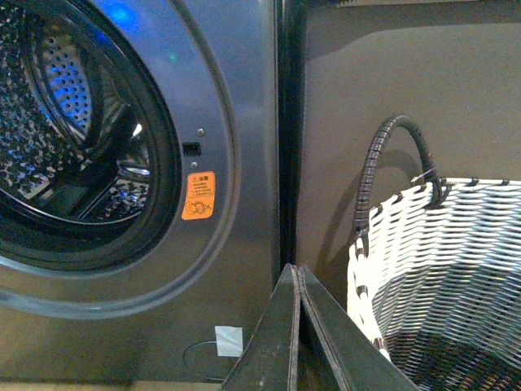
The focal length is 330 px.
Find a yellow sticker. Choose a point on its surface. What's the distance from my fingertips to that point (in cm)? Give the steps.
Where the fingertips would meet: at (286, 272), depth ≈ 10.0 cm
Yellow sticker: at (199, 196), depth ≈ 35.7 cm
Forward = object depth - fingertip depth = 35.7 - 10.0 = 25.7 cm
Right of the fingertips ≈ -7.5 cm
Down from the fingertips ≈ -2.5 cm
Distance = √(forward² + right² + down²) = √(25.7² + (-7.5)² + (-2.5)²) = 26.9 cm
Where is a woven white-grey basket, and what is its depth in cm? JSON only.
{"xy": [455, 270], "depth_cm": 39.3}
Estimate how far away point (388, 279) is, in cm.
36.4
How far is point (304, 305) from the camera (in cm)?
8.1
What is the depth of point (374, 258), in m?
0.305
